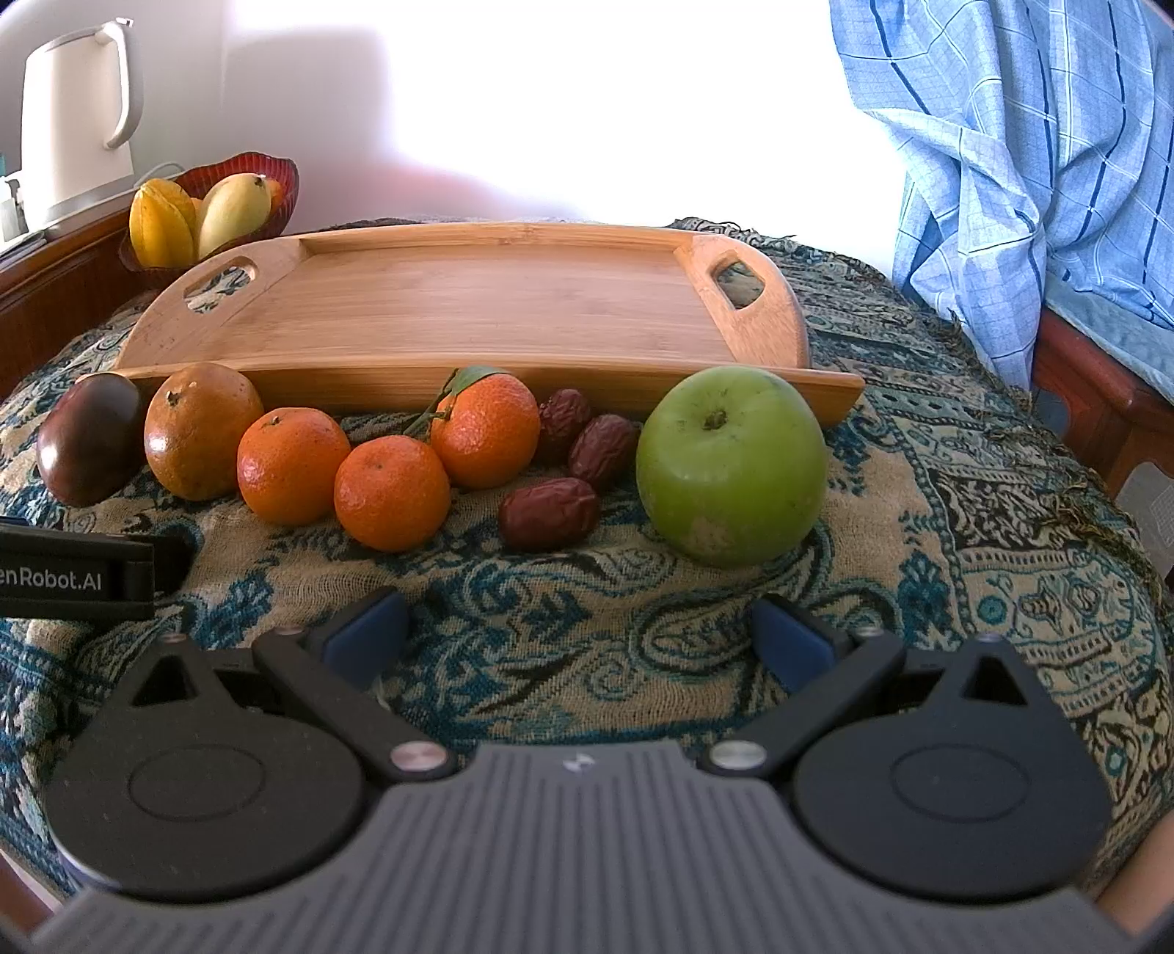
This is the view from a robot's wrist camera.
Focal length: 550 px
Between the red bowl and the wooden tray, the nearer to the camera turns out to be the wooden tray.
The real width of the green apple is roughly 0.056 metres.
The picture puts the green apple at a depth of 0.141 metres.
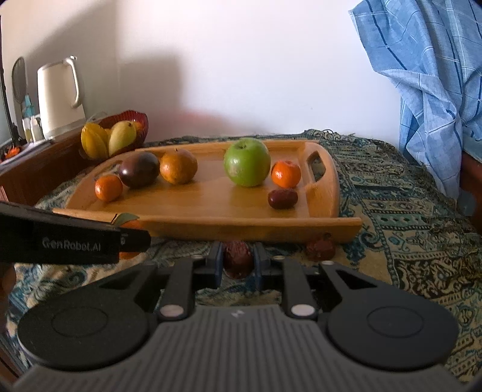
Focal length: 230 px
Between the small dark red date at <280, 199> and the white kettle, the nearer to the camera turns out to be the small dark red date.
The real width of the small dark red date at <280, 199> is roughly 0.021 metres.
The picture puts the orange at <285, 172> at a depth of 0.260 metres.
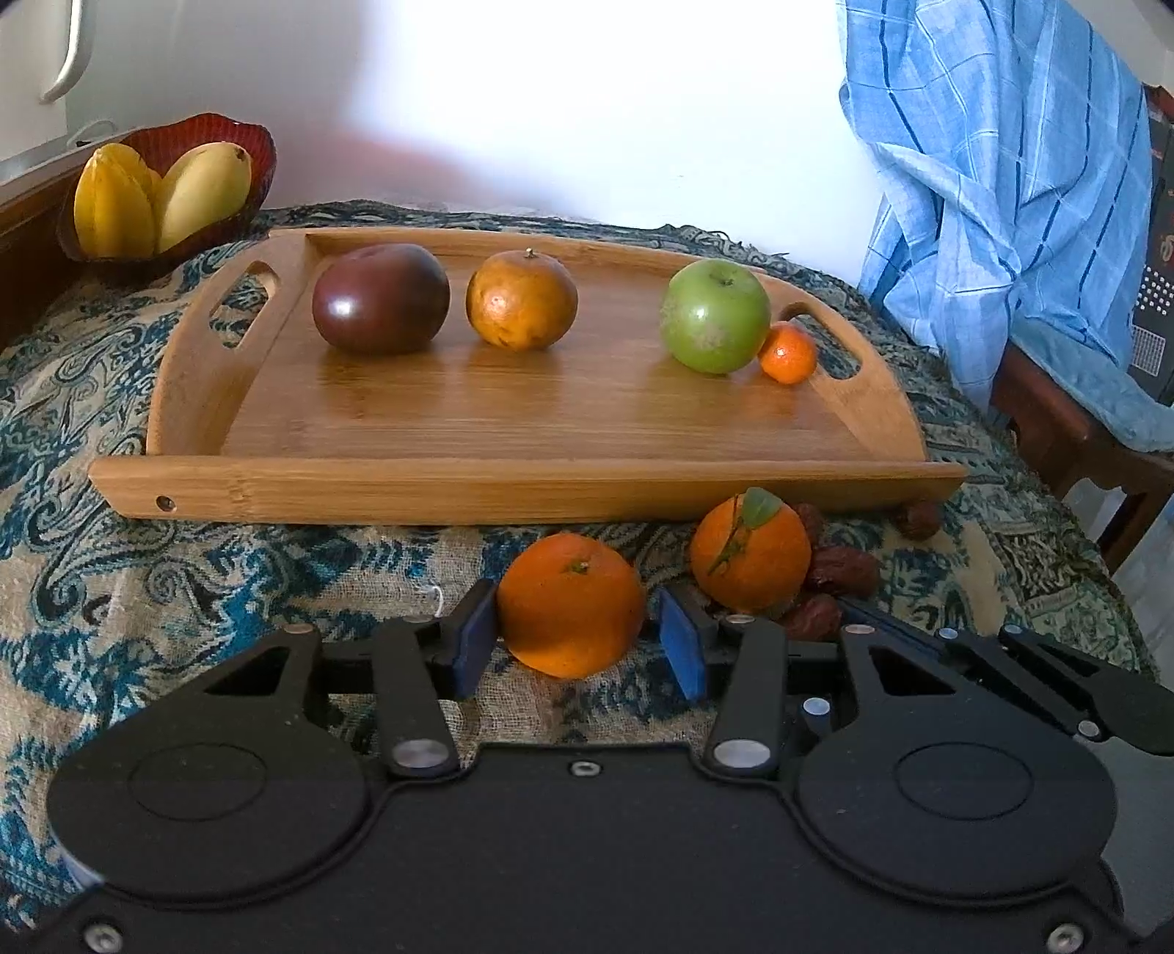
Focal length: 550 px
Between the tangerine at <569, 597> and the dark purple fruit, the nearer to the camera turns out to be the tangerine.
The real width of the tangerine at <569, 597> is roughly 0.038 metres.
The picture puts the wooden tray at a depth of 0.193 metres.
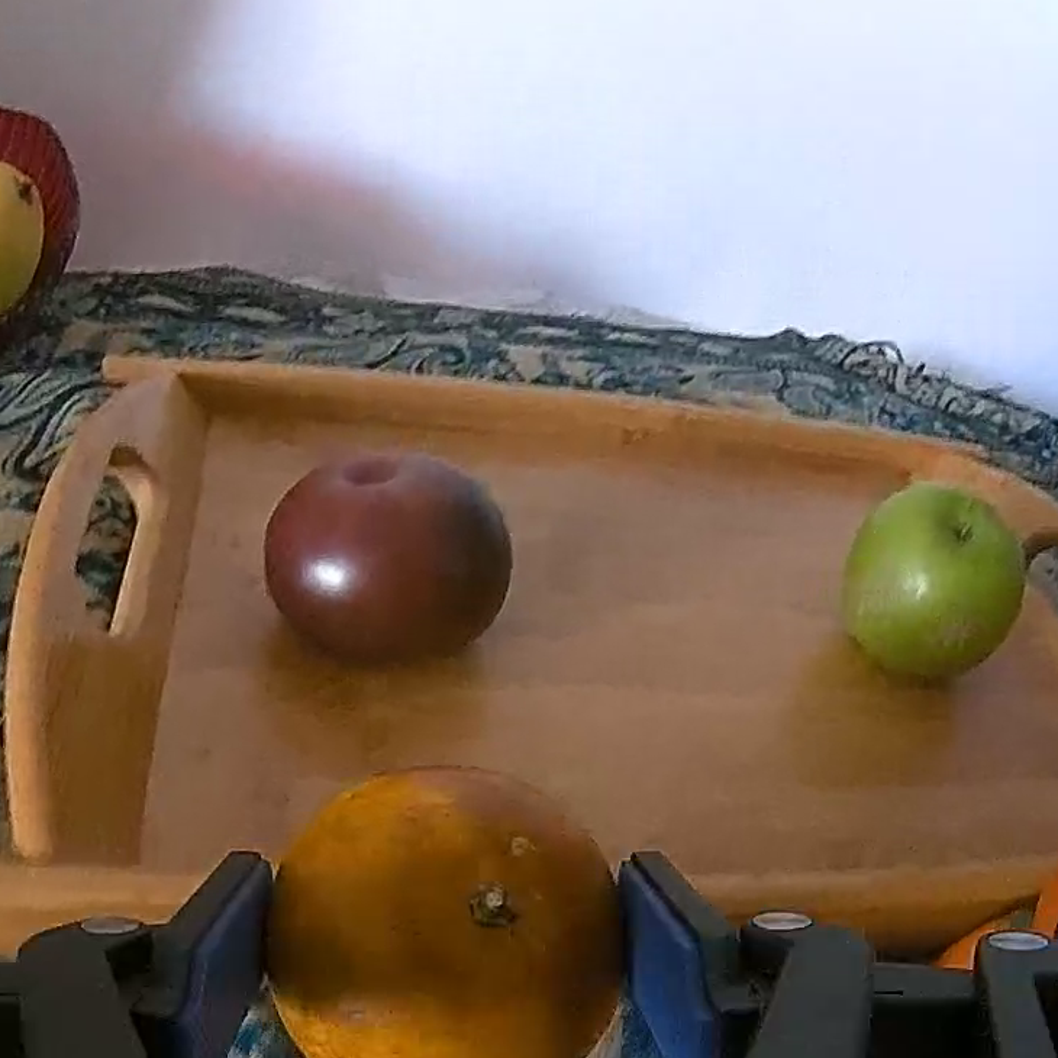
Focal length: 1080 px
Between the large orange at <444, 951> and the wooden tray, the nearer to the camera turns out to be the large orange.
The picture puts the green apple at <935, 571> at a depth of 0.294 metres.
